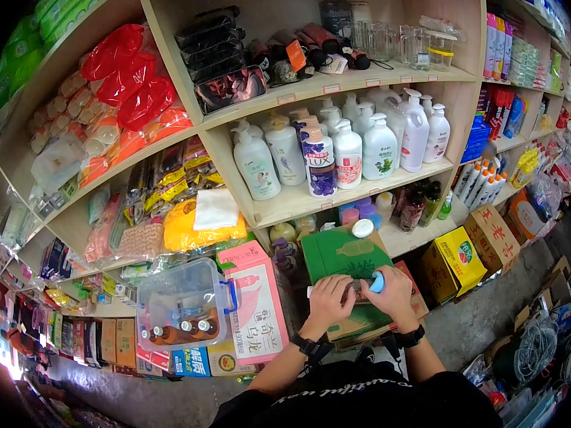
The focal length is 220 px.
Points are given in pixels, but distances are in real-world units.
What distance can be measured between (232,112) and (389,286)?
0.487 metres

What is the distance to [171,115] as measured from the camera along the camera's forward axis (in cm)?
39.2

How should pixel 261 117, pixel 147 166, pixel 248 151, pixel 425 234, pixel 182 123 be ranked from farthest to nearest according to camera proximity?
pixel 425 234 > pixel 147 166 > pixel 261 117 > pixel 248 151 > pixel 182 123

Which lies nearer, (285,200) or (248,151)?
(248,151)

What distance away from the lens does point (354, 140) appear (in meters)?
0.579

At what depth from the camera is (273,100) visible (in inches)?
15.63

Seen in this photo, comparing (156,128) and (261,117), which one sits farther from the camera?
(261,117)

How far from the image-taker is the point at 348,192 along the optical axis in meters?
0.691

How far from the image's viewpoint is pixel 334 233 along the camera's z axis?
2.015 ft

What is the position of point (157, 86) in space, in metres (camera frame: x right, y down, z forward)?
(-0.267, -0.259, 0.342)

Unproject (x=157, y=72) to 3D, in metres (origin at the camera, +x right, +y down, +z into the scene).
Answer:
(-0.262, -0.282, 0.320)

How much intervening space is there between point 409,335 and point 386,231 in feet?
2.189

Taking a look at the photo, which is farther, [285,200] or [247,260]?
[285,200]

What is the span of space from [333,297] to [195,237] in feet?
1.486

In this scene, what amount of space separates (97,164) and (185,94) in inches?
12.43

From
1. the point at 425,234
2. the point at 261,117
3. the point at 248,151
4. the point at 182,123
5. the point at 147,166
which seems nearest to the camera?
the point at 182,123

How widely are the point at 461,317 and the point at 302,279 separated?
142.9 centimetres

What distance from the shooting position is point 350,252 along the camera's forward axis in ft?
1.880

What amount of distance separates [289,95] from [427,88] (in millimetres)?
680

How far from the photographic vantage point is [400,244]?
92.3 centimetres

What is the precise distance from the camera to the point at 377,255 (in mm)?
563

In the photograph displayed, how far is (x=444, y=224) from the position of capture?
91.5 cm

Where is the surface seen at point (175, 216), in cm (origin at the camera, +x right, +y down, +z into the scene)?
(-39.3, 1.0, 71.6)
